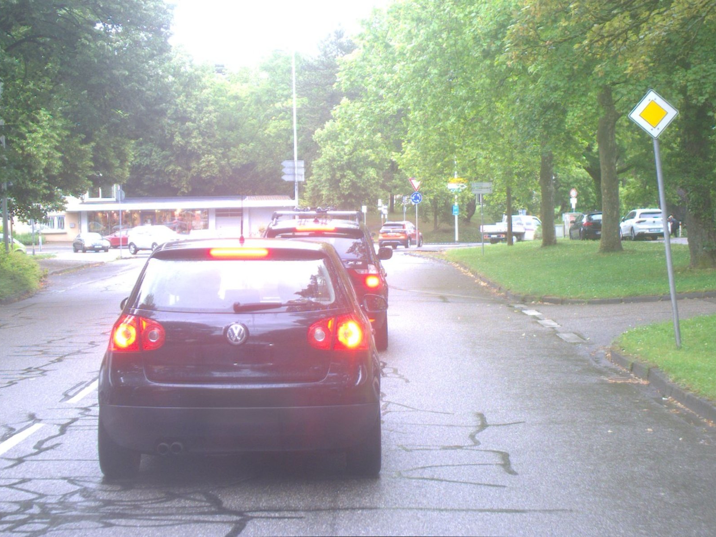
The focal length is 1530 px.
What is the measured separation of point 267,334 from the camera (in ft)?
28.8

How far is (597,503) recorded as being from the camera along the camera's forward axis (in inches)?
352

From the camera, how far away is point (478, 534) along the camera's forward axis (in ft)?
26.3

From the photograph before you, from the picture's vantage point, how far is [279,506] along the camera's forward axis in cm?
873

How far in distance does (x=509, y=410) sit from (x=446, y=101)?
112ft

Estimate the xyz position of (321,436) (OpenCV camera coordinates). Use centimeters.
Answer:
(-21, 95, 879)

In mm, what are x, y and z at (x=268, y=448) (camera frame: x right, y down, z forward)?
(-511, 1018, 8742)

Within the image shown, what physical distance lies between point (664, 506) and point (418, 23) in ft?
127

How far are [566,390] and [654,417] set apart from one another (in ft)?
6.12

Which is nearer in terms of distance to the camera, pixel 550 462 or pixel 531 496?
pixel 531 496

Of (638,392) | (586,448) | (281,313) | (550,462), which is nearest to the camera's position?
(281,313)

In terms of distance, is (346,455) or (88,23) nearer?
(346,455)

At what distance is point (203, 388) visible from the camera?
872cm

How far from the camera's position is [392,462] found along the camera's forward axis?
33.8ft

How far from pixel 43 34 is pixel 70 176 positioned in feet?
82.2

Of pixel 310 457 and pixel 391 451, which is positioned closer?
pixel 310 457

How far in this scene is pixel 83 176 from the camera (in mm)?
66248

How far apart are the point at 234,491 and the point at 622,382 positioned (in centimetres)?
758

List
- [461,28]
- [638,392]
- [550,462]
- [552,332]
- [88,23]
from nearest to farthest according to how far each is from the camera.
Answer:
[550,462] < [638,392] < [552,332] < [88,23] < [461,28]

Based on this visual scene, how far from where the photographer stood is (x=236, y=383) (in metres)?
8.77

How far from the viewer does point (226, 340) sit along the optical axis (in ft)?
28.8

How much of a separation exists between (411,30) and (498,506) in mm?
39803

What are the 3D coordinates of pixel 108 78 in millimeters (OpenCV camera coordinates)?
(-5687, -4299, 34971)
